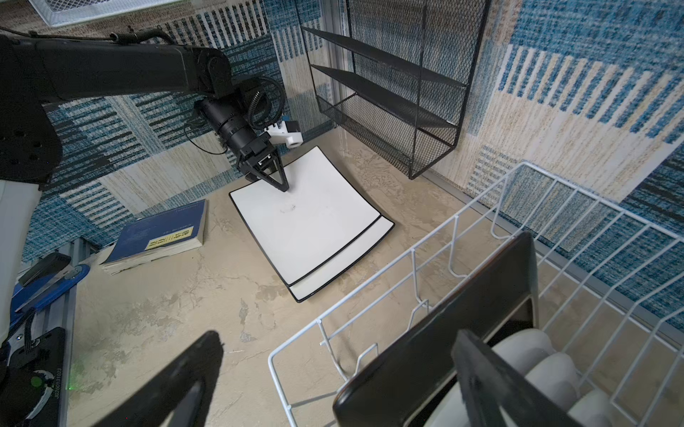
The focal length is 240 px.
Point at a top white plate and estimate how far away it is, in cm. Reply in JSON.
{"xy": [311, 221], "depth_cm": 48.2}
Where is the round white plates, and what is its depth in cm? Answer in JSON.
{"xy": [529, 347], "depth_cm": 17.5}
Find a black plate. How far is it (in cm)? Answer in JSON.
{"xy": [426, 340], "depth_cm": 15.8}
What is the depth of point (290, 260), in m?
0.432
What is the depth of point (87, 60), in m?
0.263
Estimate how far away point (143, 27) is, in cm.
43.4
